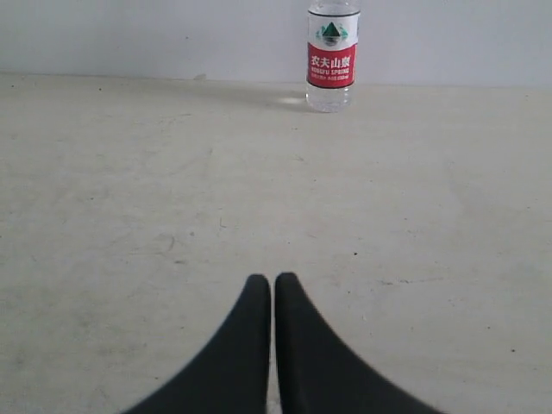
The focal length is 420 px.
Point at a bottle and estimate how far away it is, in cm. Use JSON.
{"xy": [332, 17], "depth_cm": 50.2}
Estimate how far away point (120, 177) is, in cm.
47.0
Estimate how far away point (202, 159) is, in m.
0.494
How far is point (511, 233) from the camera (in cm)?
38.1
